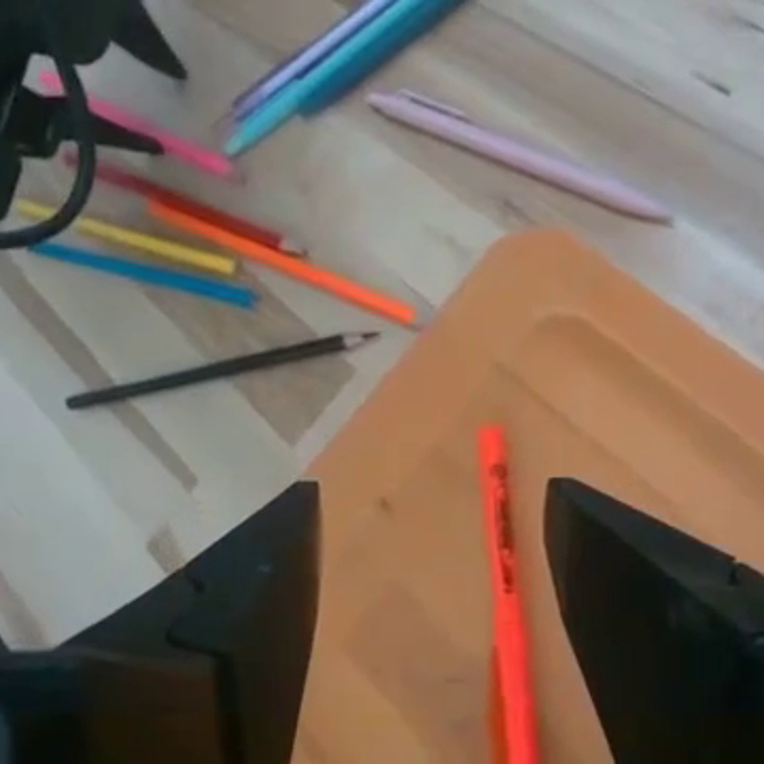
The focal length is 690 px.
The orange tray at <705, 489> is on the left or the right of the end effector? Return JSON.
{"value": "right"}
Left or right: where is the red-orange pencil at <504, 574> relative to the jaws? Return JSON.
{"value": "right"}
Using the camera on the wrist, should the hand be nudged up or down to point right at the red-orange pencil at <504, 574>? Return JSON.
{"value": "down"}
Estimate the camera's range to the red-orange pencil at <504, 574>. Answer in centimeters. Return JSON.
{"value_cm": 26.8}
